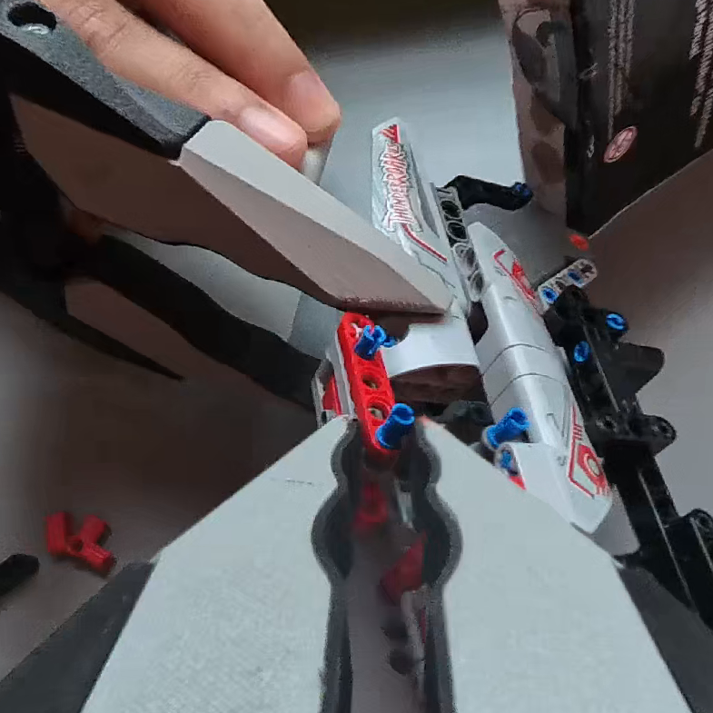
Comparing the model at (x=517, y=379) and the spot at (x=274, y=335), the smaller distance from the camera belongs to the model at (x=517, y=379).
Comparing the spot at (x=121, y=532) and the spot at (x=156, y=21), the smaller distance from the camera belongs to the spot at (x=156, y=21).
Comparing the spot at (x=341, y=173) and the spot at (x=662, y=624), the smaller distance from the camera belongs to the spot at (x=662, y=624).
The spot at (x=156, y=21) and the model at (x=517, y=379) sit about 11.6 cm from each other.
Going straight from the spot at (x=121, y=532) to the spot at (x=274, y=335) covers 10.3 cm.
